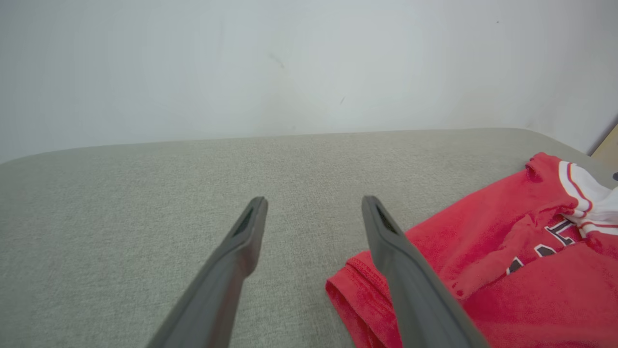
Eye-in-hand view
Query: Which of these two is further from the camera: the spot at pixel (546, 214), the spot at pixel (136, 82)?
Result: spot at pixel (136, 82)
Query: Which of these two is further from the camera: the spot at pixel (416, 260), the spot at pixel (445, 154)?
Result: spot at pixel (445, 154)
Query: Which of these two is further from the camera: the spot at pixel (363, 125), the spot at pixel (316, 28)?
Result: spot at pixel (363, 125)
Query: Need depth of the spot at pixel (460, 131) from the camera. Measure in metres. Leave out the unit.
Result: 0.497
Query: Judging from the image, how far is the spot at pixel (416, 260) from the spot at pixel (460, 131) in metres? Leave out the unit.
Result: 0.526
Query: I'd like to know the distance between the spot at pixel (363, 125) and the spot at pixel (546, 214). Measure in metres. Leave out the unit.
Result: 0.457
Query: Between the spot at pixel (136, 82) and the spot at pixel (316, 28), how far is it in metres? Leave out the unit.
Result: 0.380
